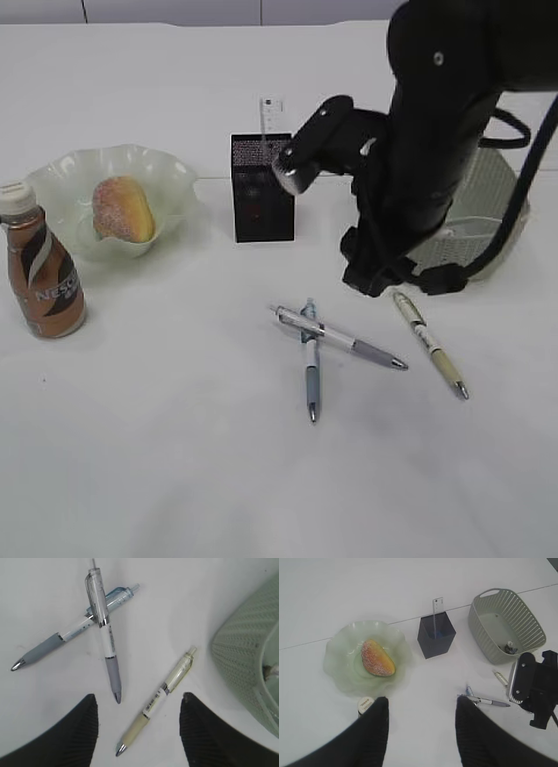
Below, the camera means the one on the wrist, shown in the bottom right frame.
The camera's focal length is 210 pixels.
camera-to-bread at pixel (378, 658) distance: 53.9 cm.
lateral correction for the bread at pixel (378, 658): Left.
